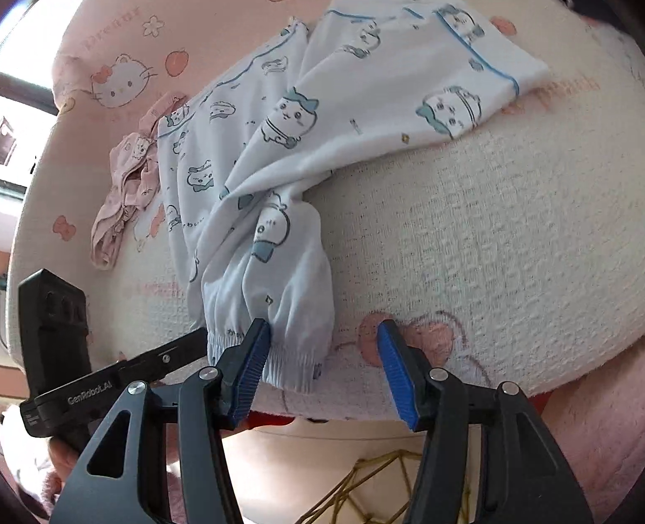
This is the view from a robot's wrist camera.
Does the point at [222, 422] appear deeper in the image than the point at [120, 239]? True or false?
False
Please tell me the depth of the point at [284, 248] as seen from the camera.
About 13.9 cm
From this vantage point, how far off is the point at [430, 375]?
About 7.3 cm
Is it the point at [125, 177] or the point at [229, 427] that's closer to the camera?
The point at [229, 427]
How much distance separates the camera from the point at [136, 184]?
About 30.8 cm
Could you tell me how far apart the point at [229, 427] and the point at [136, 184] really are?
About 39.8 cm
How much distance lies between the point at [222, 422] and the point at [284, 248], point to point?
About 9.6 cm
